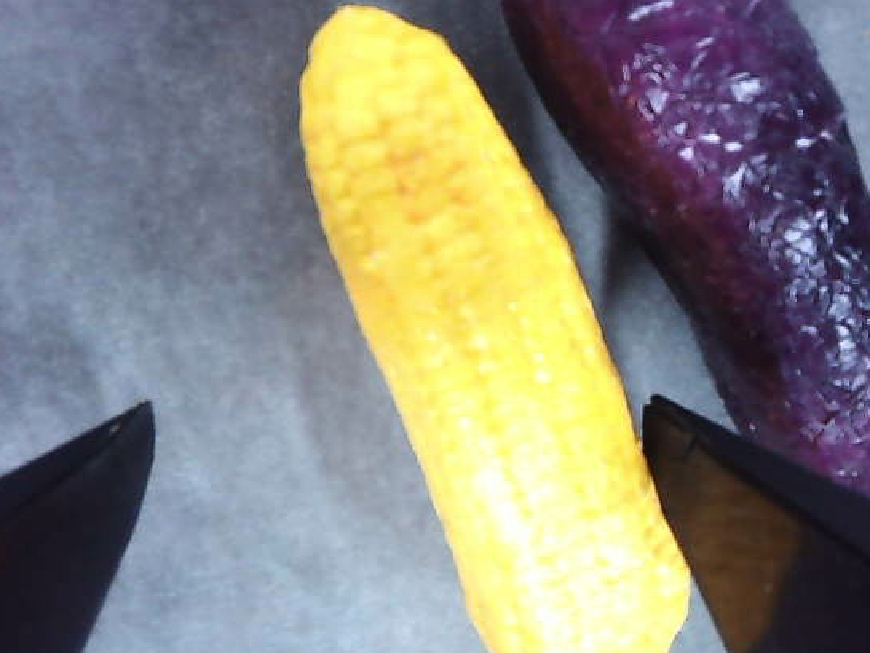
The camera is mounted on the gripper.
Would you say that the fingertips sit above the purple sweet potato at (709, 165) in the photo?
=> no
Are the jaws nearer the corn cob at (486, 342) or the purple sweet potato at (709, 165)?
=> corn cob
